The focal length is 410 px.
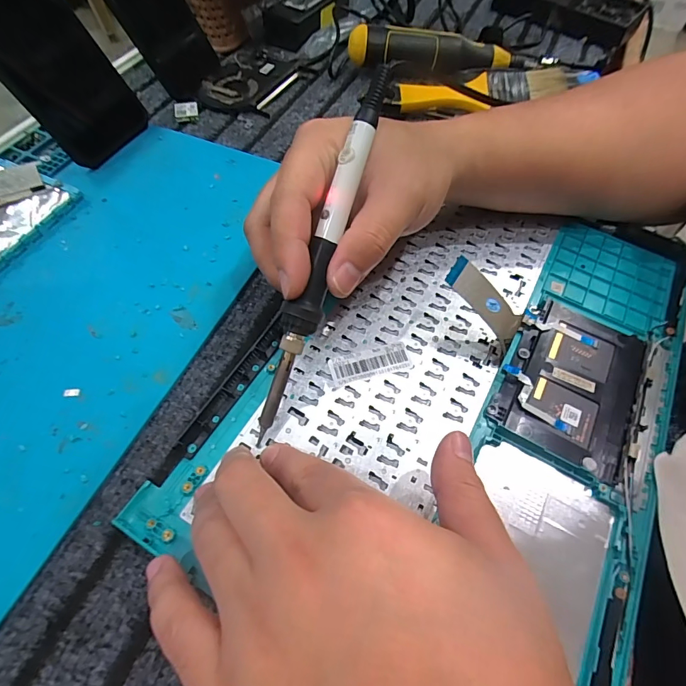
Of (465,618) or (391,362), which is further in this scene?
(391,362)

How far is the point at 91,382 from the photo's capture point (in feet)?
0.791

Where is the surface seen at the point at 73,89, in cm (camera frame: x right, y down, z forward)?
(-21.3, -20.1, 32.6)

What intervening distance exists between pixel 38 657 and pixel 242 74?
0.464 m

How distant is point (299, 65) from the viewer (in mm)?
422

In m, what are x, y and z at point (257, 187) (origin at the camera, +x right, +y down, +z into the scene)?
(-0.068, -0.124, 0.328)

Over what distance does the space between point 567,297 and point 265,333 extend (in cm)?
20.6

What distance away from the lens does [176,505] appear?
0.209 m

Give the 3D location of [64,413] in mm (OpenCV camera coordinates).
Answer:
(-156, 39, 231)

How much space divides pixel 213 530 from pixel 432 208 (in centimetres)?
19.2

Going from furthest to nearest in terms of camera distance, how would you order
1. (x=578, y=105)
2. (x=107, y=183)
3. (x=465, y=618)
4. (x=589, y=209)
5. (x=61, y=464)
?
(x=107, y=183), (x=589, y=209), (x=578, y=105), (x=61, y=464), (x=465, y=618)

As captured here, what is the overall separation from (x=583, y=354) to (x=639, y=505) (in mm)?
91

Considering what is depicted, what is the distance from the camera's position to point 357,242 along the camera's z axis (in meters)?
0.205

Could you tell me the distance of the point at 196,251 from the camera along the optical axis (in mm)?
294

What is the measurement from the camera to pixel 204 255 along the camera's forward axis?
29.3cm

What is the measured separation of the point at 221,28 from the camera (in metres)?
0.428

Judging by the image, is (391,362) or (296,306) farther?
(391,362)

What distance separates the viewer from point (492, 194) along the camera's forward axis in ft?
0.920

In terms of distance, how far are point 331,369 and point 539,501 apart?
0.133m

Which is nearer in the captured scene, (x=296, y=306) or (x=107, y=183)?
(x=296, y=306)

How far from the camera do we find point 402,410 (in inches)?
9.30

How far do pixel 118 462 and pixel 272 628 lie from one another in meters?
0.145

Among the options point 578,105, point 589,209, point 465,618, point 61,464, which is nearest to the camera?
point 465,618
